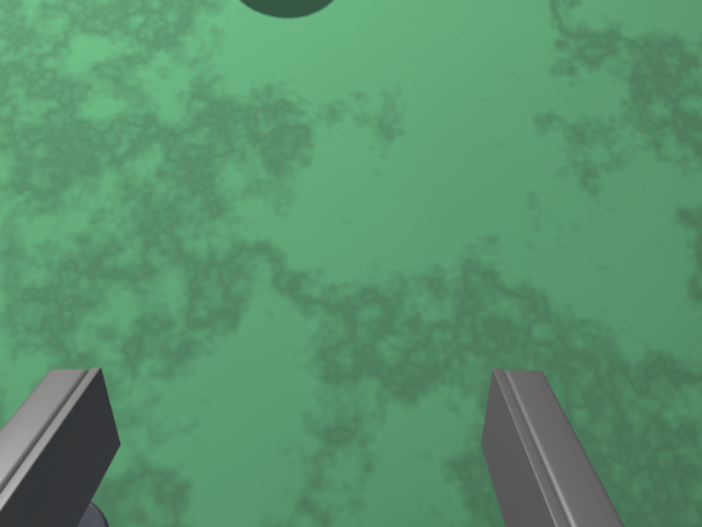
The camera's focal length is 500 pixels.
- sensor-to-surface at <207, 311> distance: 152 millimetres.
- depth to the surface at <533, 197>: 161 millimetres.
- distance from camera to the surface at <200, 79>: 167 millimetres.
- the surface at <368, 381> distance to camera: 148 millimetres.
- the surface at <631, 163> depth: 164 millimetres.
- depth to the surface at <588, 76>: 170 millimetres.
